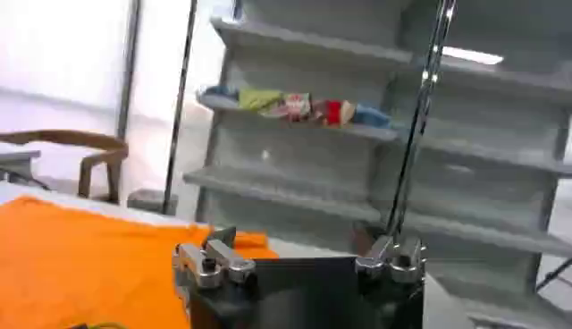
The depth of the spot at (202,69) is 44 inches.
Straight-line distance, the spot at (536,210) to the spot at (377,91): 31 inches.
The spot at (519,54) and the spot at (202,69) are 47 inches apart.
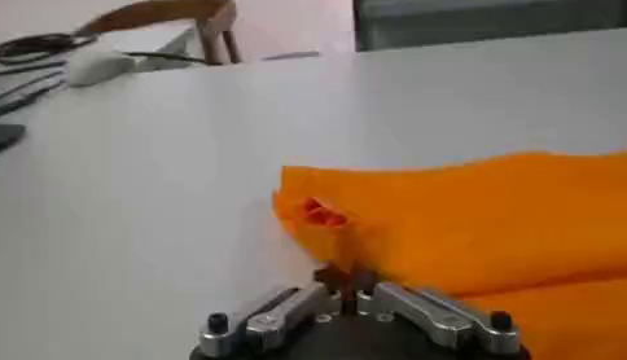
The depth of the spot at (465,180) is 11 inches.
Straight-line distance, the spot at (327,73) to the spot at (251,275): 14 inches.
The spot at (163,108) and the spot at (478,268) are 16 inches apart.
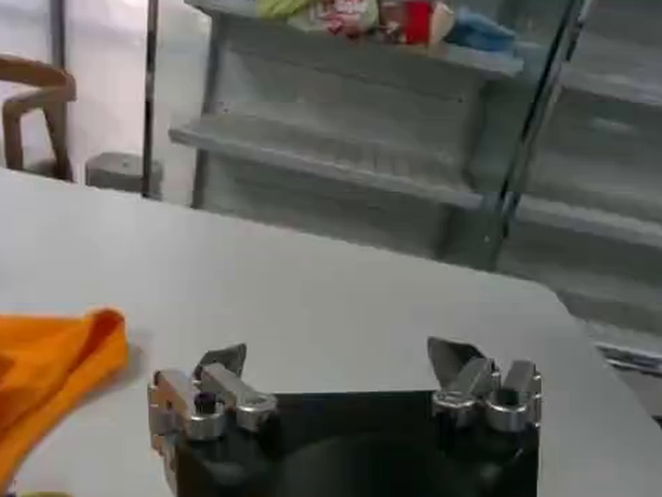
The depth of the spot at (207,183) is 67 inches.
Straight-line distance, the spot at (644,263) to the spot at (122,75): 81 inches.
The spot at (86,335) and the spot at (367,178) are 40 inches apart.
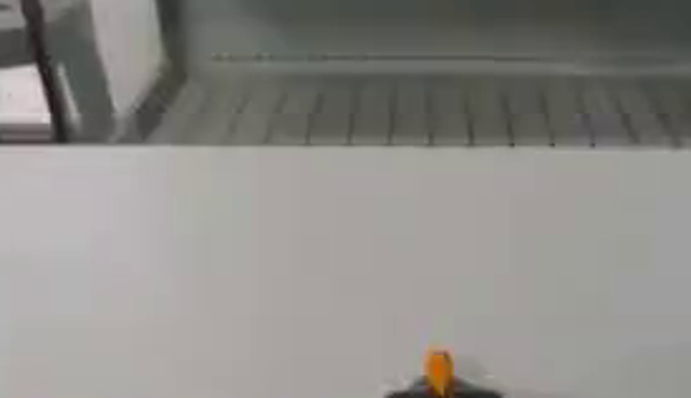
The depth of the spot at (250,3) is 55 inches.
Straight-line distance, the spot at (13,112) to the spot at (586,122): 48 inches.
The spot at (402,341) and the spot at (568,361) are 2 inches apart.
